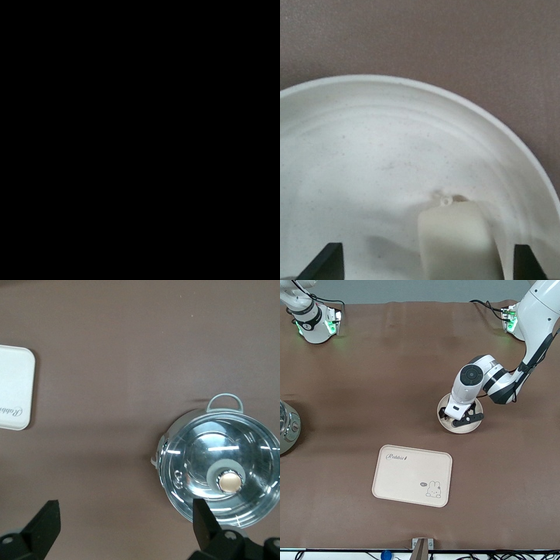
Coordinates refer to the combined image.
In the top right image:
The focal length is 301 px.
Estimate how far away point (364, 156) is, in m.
0.160
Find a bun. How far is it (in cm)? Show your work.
Location: (460, 263)
Endpoints: (425, 274), (498, 256)
Apparent span = sqrt((498 - 425)**2 + (274 - 256)**2) = 75 px
Physical span ~ 3.5 cm
Distance = focal length * physical span / apparent span = 301 * 3.5 / 75 = 14.0 cm
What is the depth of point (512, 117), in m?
0.163
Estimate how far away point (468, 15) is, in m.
0.153
